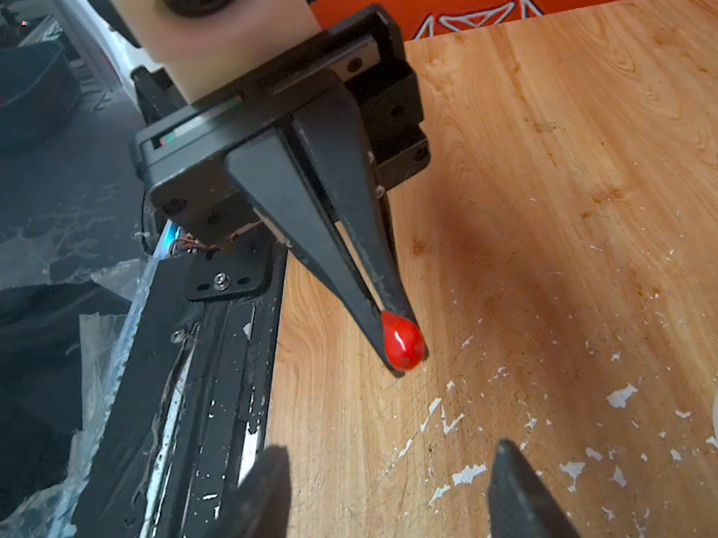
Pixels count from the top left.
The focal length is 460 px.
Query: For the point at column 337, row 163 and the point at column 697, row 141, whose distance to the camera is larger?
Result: The more distant is the point at column 697, row 141.
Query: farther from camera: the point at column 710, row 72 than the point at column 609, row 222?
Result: yep
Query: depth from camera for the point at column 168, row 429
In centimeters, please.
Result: Around 34.5 cm.
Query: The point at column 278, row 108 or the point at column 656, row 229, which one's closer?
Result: The point at column 278, row 108, by the look of it.
